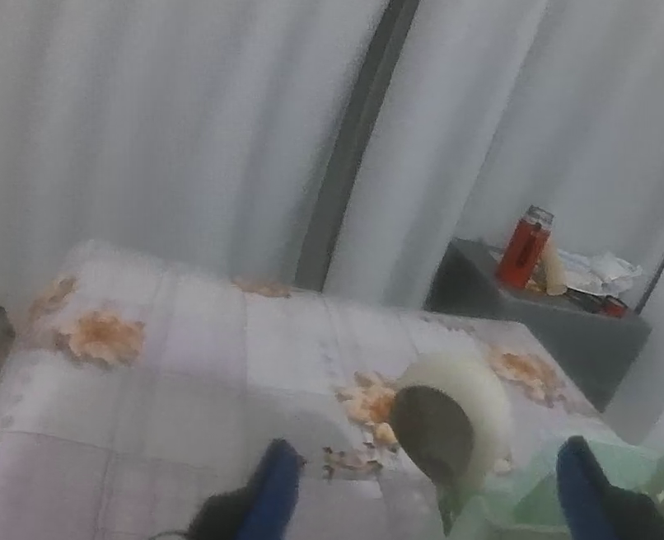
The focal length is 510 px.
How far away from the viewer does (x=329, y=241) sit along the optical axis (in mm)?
1064

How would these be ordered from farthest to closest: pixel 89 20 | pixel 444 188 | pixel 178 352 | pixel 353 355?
pixel 444 188, pixel 89 20, pixel 353 355, pixel 178 352

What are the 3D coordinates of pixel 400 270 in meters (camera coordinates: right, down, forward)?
(0.156, -0.001, 1.148)

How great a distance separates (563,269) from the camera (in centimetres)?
118.0

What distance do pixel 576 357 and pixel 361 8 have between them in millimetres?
967

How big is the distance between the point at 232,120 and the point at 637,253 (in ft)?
4.12

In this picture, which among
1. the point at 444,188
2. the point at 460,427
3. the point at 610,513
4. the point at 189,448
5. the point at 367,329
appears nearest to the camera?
the point at 610,513

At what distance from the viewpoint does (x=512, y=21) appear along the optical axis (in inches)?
37.01

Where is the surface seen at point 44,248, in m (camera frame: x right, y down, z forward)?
(-0.652, -0.063, 1.007)

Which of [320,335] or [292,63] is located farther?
[292,63]

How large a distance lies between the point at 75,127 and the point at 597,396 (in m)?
1.48

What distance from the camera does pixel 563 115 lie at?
1186 millimetres

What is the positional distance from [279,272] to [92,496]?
87.4 cm

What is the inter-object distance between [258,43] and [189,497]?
0.83 m

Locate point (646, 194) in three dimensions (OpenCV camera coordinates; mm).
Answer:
(927, -253, 1303)

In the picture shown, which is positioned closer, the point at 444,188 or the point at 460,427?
the point at 460,427

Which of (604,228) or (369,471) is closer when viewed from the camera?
(369,471)

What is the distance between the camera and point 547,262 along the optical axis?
1192 mm

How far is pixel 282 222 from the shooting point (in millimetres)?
1084

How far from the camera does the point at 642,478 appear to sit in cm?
21.7

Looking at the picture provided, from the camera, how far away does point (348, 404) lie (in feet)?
1.42

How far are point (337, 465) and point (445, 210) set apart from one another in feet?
2.77

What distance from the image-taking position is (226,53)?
904 millimetres
